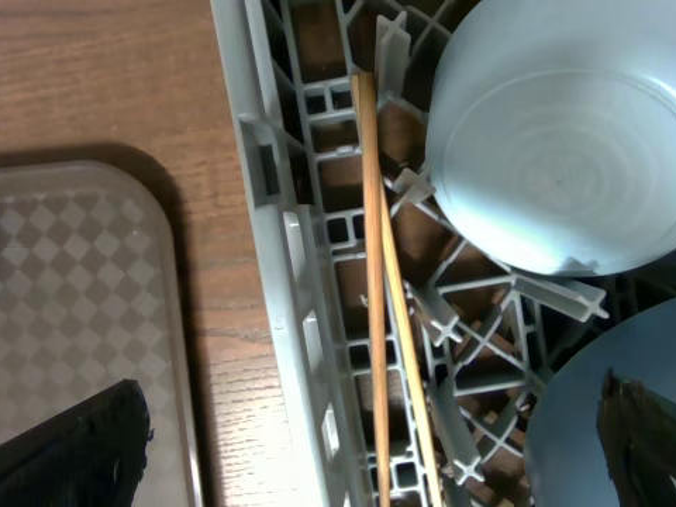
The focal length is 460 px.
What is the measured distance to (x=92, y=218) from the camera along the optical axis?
0.261 meters

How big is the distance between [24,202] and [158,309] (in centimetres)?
9.6

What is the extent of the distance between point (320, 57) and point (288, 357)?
0.543 feet

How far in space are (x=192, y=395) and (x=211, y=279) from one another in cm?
6.7

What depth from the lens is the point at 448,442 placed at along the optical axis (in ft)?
0.616

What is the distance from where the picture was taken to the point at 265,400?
0.862 ft

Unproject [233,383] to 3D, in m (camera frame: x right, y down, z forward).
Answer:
(-0.059, 0.074, 0.264)

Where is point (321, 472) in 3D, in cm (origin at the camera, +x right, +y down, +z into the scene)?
(-0.5, 7.7, 16.1)

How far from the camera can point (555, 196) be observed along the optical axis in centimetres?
15.4

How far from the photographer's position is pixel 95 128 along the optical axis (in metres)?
0.261

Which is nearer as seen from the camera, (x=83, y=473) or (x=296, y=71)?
(x=83, y=473)

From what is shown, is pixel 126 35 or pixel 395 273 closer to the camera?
pixel 395 273

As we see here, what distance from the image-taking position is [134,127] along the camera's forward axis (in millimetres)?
259

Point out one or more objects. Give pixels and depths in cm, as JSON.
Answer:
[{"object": "small light-blue bowl", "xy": [593, 127], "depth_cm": 13.6}]

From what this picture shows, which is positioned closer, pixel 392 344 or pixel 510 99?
pixel 510 99

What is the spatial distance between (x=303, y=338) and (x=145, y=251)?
138mm

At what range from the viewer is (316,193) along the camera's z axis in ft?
0.774

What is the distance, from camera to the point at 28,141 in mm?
264
